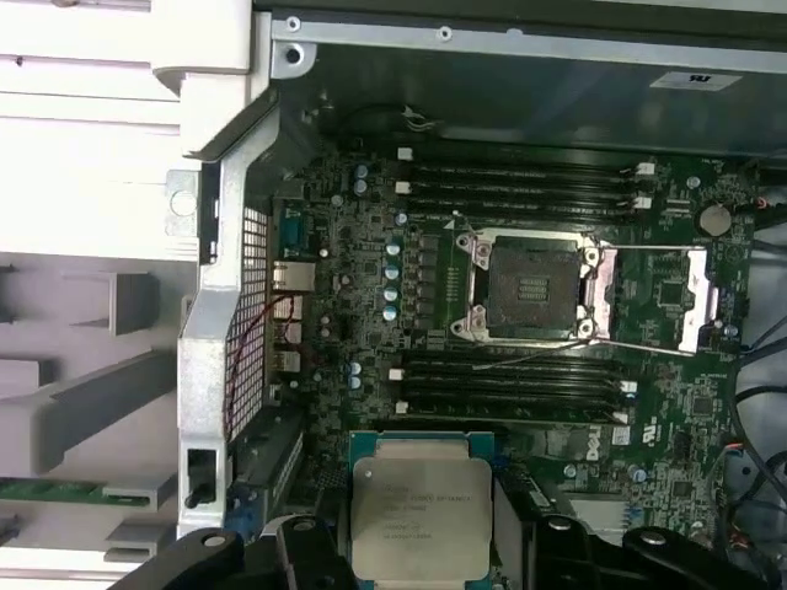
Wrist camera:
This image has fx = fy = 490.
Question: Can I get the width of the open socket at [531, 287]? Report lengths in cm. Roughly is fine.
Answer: 7

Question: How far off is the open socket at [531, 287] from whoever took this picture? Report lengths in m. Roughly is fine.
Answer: 0.32

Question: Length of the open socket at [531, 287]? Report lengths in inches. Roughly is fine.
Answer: 5

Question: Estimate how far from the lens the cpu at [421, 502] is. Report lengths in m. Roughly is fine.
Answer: 0.15

